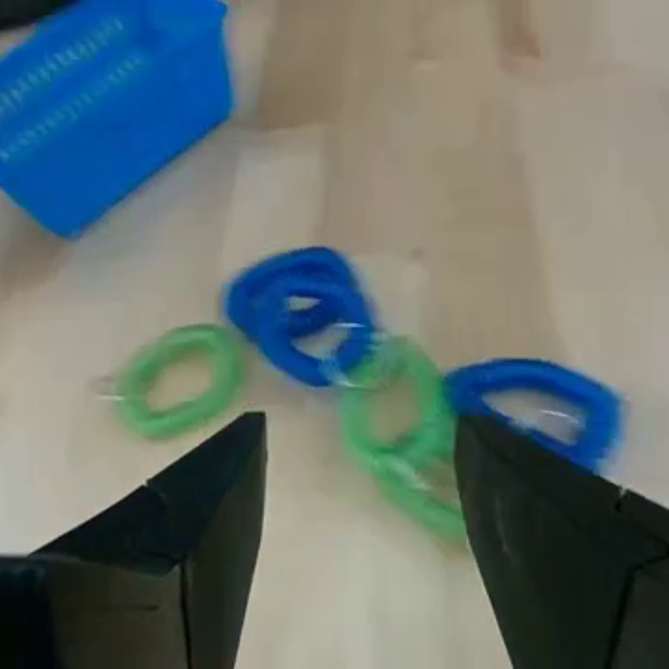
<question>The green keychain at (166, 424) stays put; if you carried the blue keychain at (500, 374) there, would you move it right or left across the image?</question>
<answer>left</answer>
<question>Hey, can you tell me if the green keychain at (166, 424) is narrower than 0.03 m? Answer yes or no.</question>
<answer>no</answer>
